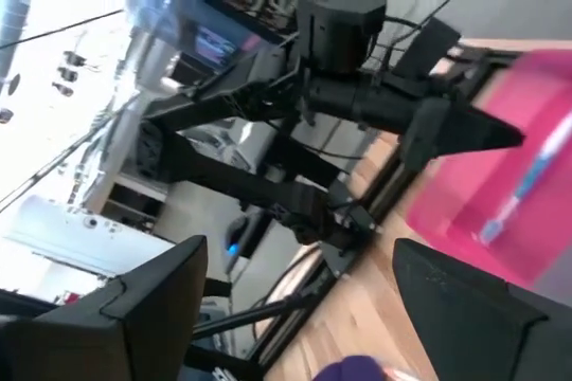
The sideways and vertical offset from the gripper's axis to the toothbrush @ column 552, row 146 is 0.32 m right and 0.03 m down.
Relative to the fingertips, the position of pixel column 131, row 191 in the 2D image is higher.
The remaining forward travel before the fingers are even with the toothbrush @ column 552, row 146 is 0.29 m.
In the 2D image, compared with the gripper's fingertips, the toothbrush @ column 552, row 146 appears higher.
